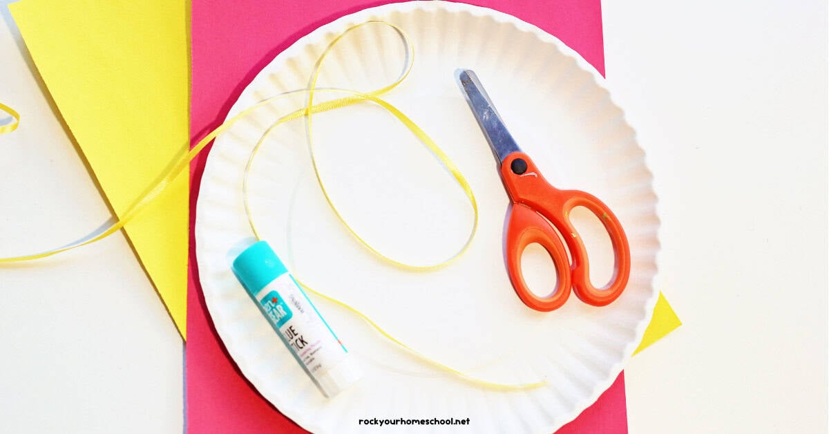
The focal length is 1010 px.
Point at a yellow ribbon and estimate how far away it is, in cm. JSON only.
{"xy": [307, 116], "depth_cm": 52.4}
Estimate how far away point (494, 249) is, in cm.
52.0
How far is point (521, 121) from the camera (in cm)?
53.6
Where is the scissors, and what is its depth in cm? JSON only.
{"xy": [546, 215], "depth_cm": 51.6}
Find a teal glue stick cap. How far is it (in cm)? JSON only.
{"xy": [258, 267], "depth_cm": 49.0}
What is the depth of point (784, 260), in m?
0.552
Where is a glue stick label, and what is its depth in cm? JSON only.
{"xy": [300, 325], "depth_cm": 48.7}
